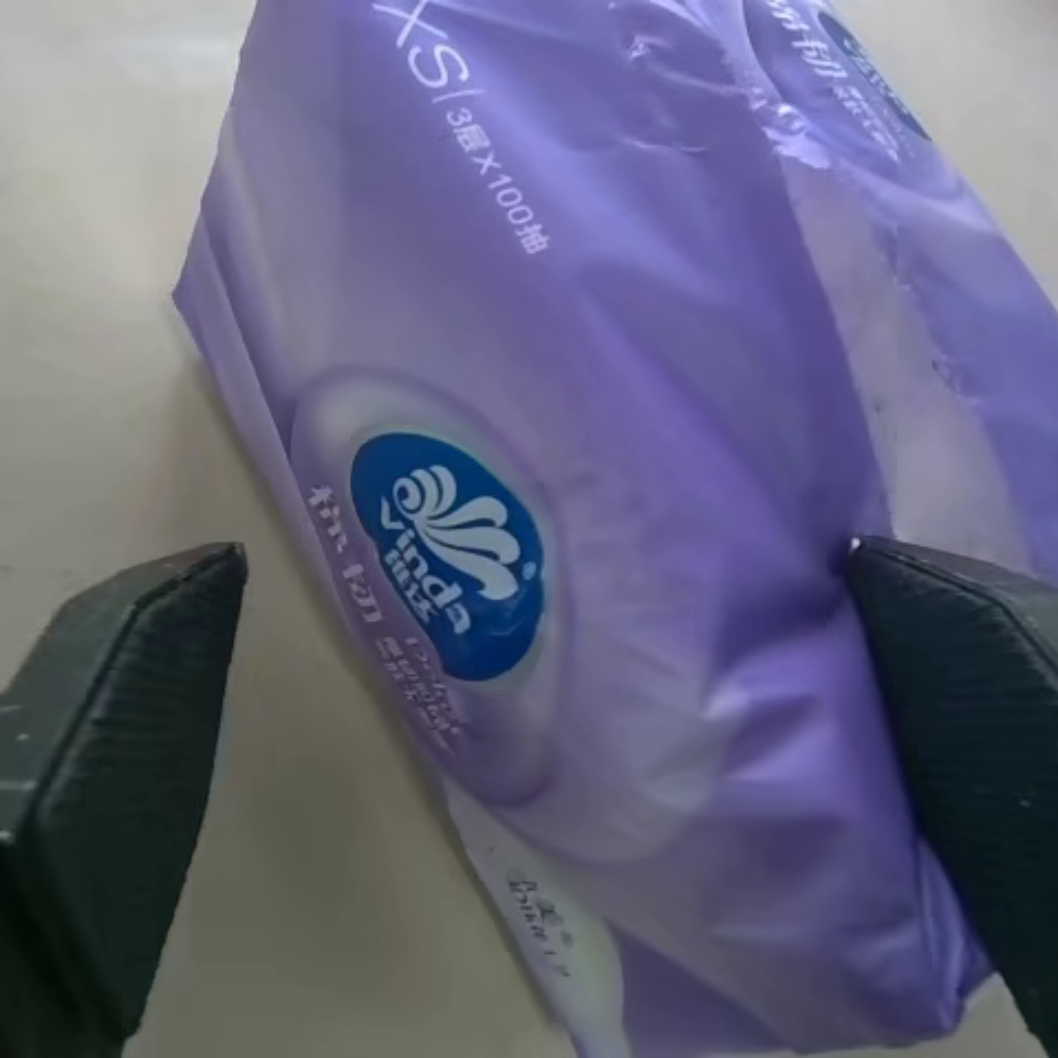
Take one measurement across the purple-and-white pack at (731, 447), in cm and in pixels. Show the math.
Real span ≈ 10.1 cm
Edge pixels: (365, 645), (1034, 284)
Span in the image = √((1034 − 365)² + (645 − 284)²) = 760 px
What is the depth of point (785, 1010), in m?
0.081
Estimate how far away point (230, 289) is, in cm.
11.6
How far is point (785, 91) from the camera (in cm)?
10.8
